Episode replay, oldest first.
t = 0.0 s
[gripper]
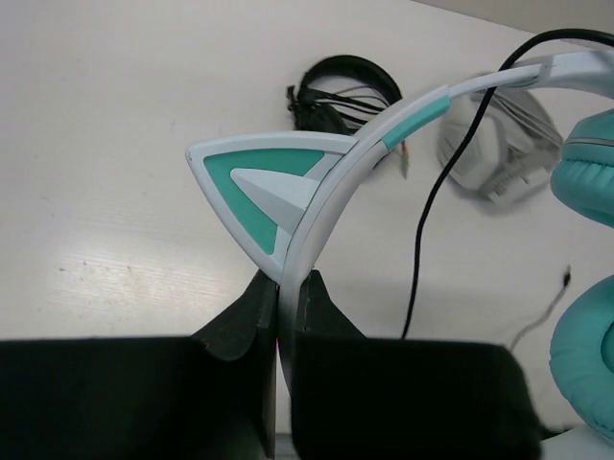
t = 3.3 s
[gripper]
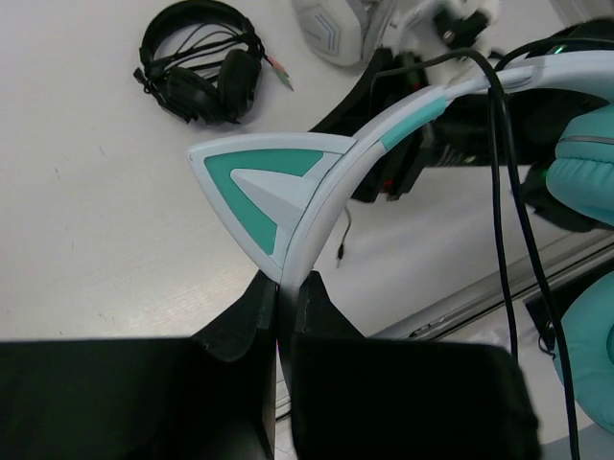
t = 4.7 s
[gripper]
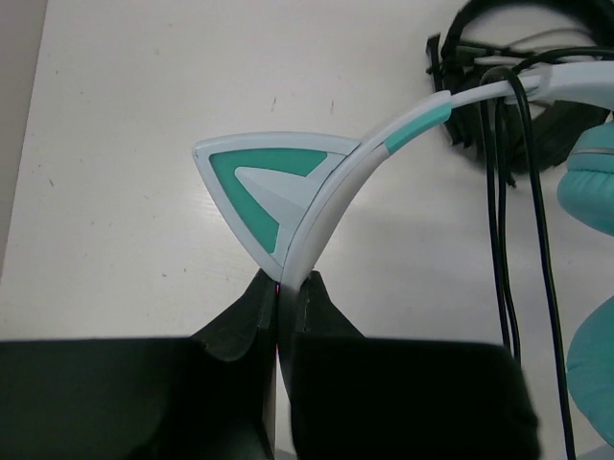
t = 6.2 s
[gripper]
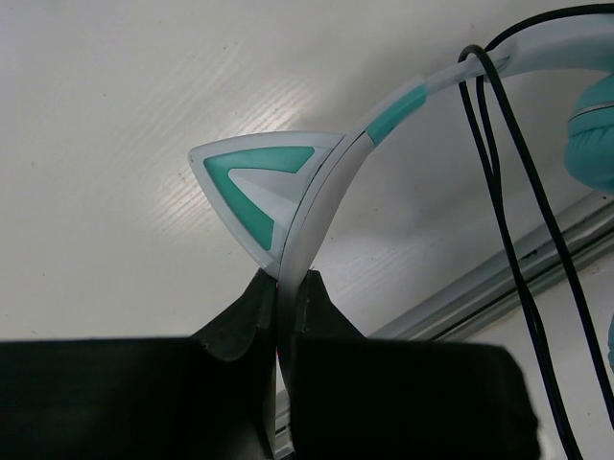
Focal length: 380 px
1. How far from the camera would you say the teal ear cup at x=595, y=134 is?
12.8 cm
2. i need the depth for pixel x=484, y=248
26.7 cm
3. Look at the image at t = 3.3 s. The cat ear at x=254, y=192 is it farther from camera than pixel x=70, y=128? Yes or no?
No
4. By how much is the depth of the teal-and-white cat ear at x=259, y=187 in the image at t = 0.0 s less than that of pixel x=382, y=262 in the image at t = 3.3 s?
39.3 cm
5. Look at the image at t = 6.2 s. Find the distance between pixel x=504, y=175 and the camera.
24.9 cm
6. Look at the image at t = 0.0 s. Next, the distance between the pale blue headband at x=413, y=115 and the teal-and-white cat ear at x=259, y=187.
5.0 cm
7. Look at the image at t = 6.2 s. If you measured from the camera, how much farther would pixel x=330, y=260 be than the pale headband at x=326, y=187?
15.9 cm
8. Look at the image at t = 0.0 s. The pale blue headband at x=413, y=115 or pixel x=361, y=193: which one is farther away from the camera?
Pixel x=361, y=193
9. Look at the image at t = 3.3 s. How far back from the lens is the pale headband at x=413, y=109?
11.0 cm
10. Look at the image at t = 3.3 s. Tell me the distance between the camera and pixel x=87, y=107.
51.6 cm
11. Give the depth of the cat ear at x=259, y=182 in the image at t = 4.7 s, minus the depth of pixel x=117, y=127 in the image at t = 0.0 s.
-37.7 cm
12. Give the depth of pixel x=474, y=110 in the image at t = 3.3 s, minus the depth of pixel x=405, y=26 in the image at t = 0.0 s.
-36.8 cm
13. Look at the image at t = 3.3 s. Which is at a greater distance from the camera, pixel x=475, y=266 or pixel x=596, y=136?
Pixel x=475, y=266
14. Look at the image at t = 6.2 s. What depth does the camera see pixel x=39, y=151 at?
26.6 cm
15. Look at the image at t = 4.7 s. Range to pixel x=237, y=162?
11.8 cm
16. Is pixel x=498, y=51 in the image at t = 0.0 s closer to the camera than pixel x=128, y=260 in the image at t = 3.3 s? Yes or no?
No
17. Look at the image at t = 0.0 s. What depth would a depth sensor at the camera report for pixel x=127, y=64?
52.0 cm
